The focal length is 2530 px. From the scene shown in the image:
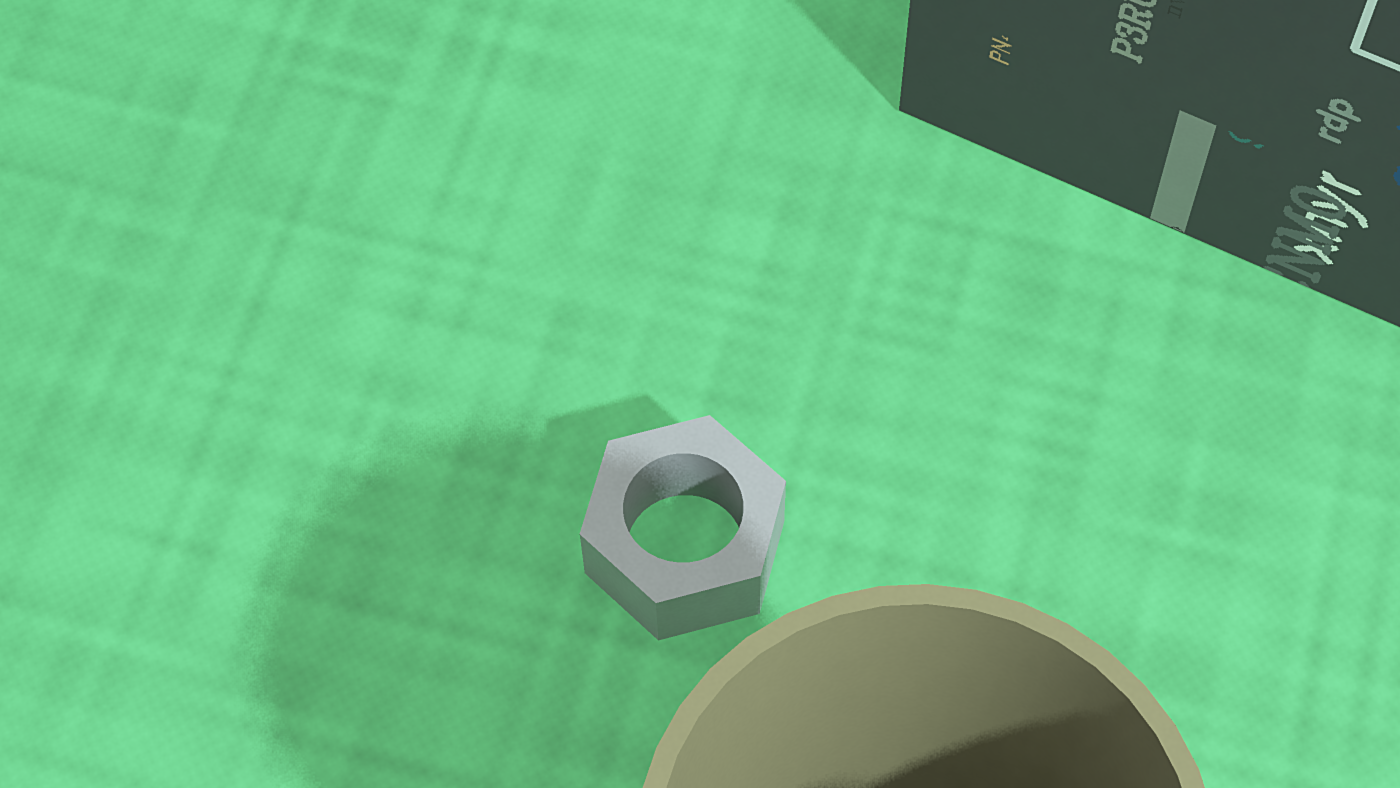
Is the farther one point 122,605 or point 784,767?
point 122,605

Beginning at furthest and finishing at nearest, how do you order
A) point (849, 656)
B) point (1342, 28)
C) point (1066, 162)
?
point (1066, 162)
point (1342, 28)
point (849, 656)

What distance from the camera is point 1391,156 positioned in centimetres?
43.1

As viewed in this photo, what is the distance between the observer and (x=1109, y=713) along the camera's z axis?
1.136ft

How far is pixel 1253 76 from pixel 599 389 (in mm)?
130

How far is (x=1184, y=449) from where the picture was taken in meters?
0.460

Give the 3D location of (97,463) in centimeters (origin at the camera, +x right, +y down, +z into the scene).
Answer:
(-11.0, 1.3, 46.2)

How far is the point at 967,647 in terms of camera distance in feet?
1.163

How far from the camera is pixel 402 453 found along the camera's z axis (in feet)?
1.516

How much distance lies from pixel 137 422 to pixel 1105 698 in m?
0.203

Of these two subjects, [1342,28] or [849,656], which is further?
[1342,28]

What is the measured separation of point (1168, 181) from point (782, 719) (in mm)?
157

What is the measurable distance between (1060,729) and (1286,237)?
0.467ft

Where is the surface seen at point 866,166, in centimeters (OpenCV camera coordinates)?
(3.2, -4.4, 49.0)

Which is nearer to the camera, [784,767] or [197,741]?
[784,767]

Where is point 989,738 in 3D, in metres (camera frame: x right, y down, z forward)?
(0.043, 0.051, 0.373)

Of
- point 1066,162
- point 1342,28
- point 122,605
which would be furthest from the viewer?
point 1066,162

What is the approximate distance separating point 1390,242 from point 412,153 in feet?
0.606

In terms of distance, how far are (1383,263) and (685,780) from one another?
0.185 metres

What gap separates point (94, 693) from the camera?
17.36 inches

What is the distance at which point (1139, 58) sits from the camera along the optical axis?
44.4 cm

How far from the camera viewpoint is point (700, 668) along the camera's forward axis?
0.442 meters

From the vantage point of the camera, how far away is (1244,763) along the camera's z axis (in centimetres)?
43.2
